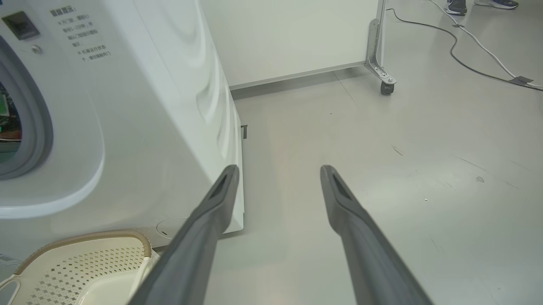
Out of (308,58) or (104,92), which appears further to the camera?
(308,58)

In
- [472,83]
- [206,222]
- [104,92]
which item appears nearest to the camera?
[206,222]

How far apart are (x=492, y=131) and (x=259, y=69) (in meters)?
0.756

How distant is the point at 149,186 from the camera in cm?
31.4

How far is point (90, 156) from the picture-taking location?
0.904 ft

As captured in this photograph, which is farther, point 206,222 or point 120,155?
point 120,155

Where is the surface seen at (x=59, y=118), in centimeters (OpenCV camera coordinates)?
(-25.0, -5.8, 23.6)

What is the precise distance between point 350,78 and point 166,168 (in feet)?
2.766

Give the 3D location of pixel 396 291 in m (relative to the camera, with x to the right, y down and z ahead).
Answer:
(0.034, 0.033, 0.055)

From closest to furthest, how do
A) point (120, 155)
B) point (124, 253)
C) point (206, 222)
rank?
point (206, 222) → point (120, 155) → point (124, 253)

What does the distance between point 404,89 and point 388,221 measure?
22.23 inches

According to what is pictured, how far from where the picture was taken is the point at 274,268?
41.6 cm

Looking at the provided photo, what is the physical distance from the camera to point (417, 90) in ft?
2.410

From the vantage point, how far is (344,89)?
824 millimetres

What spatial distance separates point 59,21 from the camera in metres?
0.162

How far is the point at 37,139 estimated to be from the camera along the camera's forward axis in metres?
0.245

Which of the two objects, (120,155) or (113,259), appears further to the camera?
(113,259)

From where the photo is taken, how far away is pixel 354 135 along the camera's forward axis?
0.634 m

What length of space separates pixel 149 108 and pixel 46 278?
1.426 ft

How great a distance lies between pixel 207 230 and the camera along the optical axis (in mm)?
72

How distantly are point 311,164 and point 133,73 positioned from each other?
0.467 m

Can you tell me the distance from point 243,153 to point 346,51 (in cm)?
54.8

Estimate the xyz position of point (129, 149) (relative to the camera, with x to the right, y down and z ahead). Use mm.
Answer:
(-178, -23, 260)
